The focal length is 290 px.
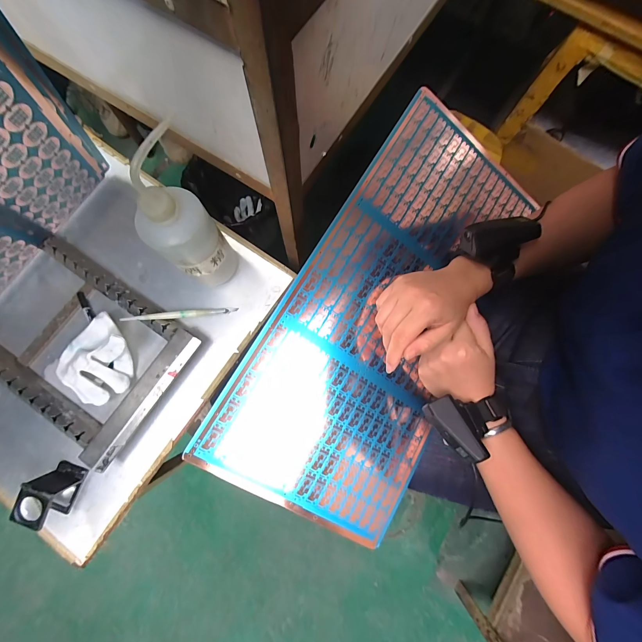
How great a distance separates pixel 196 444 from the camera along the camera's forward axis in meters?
0.29

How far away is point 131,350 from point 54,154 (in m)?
0.24

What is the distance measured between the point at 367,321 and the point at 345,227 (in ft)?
0.36

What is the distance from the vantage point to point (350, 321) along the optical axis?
339mm

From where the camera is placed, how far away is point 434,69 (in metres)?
0.84

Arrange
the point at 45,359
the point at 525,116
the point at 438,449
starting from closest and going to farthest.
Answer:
the point at 438,449 < the point at 45,359 < the point at 525,116

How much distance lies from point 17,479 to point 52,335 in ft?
0.62

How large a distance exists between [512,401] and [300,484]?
27.1cm

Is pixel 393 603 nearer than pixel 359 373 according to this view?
No

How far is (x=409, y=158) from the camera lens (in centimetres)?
35.3

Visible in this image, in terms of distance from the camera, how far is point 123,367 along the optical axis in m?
0.40

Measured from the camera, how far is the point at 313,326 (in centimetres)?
32.5

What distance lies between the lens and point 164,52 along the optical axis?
256 millimetres

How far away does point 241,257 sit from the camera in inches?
17.50

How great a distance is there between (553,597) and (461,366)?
211mm

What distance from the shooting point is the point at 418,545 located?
81.9 cm

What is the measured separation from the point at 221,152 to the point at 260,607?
105.2cm

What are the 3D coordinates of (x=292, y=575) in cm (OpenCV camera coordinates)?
(-8.0, 71.6, 82.6)

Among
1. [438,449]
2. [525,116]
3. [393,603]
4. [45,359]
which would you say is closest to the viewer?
[438,449]

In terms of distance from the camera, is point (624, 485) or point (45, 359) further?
point (45, 359)

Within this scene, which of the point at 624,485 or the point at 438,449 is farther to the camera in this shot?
the point at 438,449

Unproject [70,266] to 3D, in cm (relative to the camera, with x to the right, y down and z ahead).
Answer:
(-35.7, -7.8, 41.8)

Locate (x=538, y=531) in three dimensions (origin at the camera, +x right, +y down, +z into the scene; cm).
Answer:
(20.7, 20.0, 27.9)
